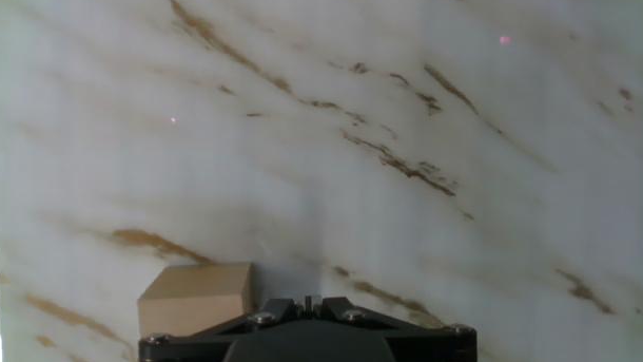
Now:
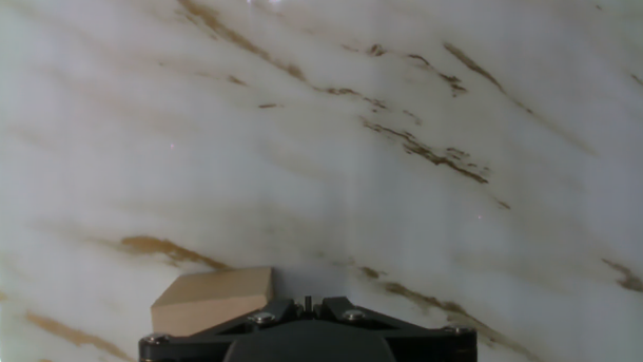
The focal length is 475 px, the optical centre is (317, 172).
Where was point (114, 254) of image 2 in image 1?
[107, 245]
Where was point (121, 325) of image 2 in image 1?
[112, 309]
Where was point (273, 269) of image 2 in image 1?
[252, 265]
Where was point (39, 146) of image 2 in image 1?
[39, 142]
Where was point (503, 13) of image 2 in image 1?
[480, 38]
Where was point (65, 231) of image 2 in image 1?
[62, 222]
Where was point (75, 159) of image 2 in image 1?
[72, 156]
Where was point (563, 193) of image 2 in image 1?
[523, 209]
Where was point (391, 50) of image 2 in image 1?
[374, 68]
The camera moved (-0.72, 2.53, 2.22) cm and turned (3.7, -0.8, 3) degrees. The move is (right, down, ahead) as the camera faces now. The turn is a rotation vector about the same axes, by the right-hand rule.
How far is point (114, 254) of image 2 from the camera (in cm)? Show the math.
Match in image 1: (107, 245)
Lens distortion: small
With the camera's turn undone = (107, 245) rotated by (-3.7, 0.8, -3) degrees = (117, 287)
Disparity in y = 287 - 254 = 33 px
Pixels from centre = 287 - 172 = 115 px
Depth = (focal length × move down - pixels from centre × move ahead) / disparity = (475 × 2.53 - 115 × 2.22) / 33 = (1201.75 - 255.3) / 33 = 946.45 / 33 = 28.7 cm
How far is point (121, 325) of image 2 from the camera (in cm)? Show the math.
Match in image 1: (112, 309)
Lens distortion: small
With the camera's turn undone = (112, 309) rotated by (-3.7, 0.8, -3) degrees = (124, 353)
Disparity in y = 353 - 325 = 28 px
Pixels from centre = 353 - 172 = 181 px
Depth = (focal length × move down - pixels from centre × move ahead) / disparity = (475 × 2.53 - 181 × 2.22) / 28 = (1201.75 - 401.82) / 28 = 799.93 / 28 = 28.6 cm
